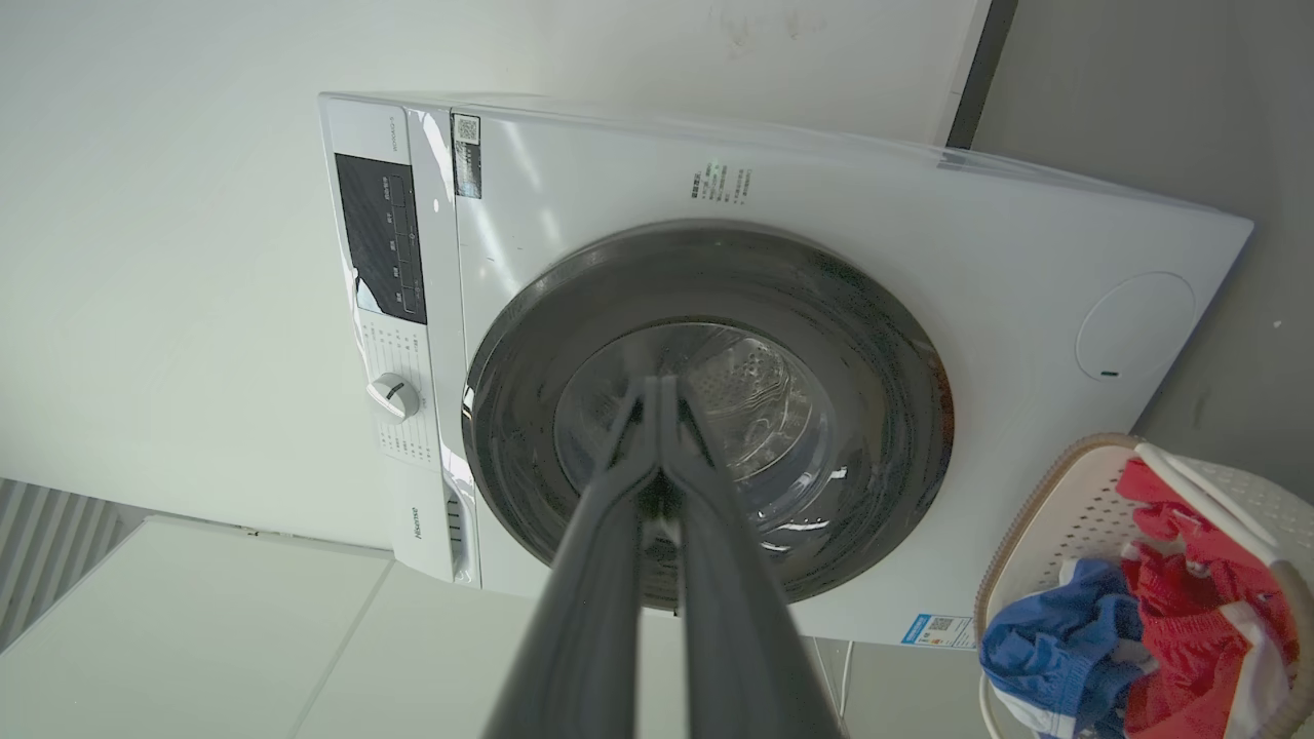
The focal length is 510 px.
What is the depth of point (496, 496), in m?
0.56
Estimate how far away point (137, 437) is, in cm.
142.7
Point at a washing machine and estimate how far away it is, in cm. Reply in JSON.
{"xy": [915, 306], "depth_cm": 45.9}
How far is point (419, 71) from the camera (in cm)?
92.9
